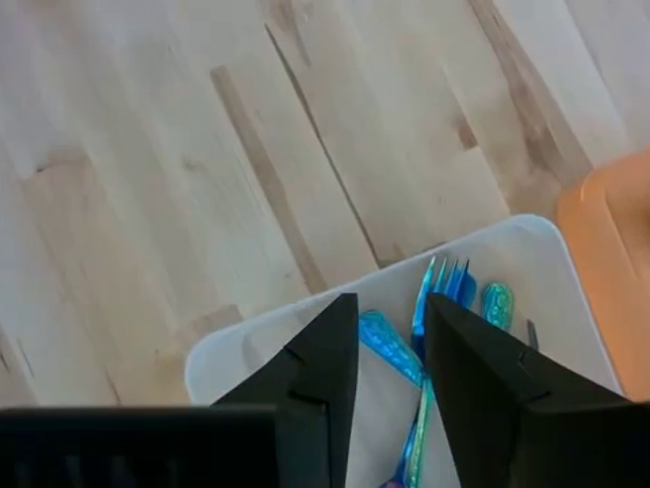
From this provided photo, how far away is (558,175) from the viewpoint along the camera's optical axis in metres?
0.259

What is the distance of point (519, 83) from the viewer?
262 millimetres

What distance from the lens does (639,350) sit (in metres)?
0.252

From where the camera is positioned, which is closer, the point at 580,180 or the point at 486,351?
the point at 486,351

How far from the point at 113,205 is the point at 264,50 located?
5.17 inches

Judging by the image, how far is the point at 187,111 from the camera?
0.274 m

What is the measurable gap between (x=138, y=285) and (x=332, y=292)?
0.382ft

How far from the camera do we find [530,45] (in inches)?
10.31

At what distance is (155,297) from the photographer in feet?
0.897

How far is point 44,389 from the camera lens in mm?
276

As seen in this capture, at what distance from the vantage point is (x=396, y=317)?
0.864 ft

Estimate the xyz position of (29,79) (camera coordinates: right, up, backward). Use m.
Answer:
(-0.180, 0.100, -0.281)

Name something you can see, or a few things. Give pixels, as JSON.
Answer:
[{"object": "blue fork", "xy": [420, 317]}, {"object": "clear tray", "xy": [282, 338]}]

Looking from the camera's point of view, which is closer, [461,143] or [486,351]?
[486,351]

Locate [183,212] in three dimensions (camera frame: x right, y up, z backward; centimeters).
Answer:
(-8.5, 1.9, -27.3)

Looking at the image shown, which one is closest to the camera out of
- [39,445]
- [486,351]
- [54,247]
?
[39,445]

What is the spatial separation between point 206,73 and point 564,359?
278 millimetres

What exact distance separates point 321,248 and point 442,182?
0.083 m
